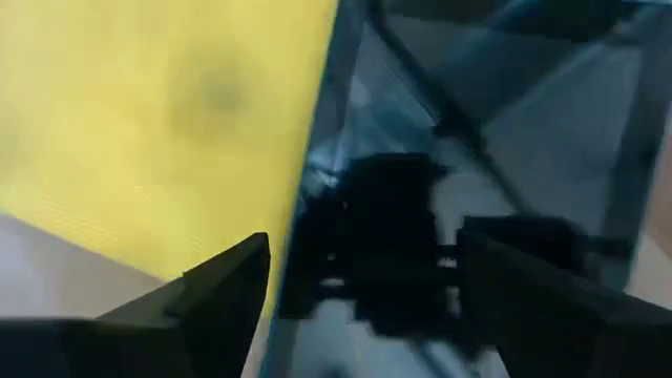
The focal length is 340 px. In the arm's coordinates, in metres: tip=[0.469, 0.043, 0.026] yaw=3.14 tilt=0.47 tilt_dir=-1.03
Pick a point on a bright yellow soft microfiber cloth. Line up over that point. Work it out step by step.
Bright yellow soft microfiber cloth: pixel (160, 88)
Where the gripper would land: (377, 246)
Error right in the picture: about -0.089 m
Error up in the picture: about 0.065 m
Picture right, in the arm's axes = (cos(yaw), sin(yaw)) = (cos(3.14), sin(3.14)) = (-1.000, 0.002)
Picture up, in the arm's axes = (-sin(yaw), cos(yaw)) = (-0.002, -1.000)
Move = error right * picture right + error up * picture up = -0.089 * (-1.000, 0.002) + 0.065 * (-0.002, -1.000) = (0.089, -0.065) m
New position = tip + move = (0.469, 0.043) + (0.089, -0.065) = (0.558, -0.022) m
Length of the move = sqrt(0.089^2 + (-0.065)^2) = 0.110 m
Lined up already (within 0.02 m)? 0.110 >= 0.02, so no
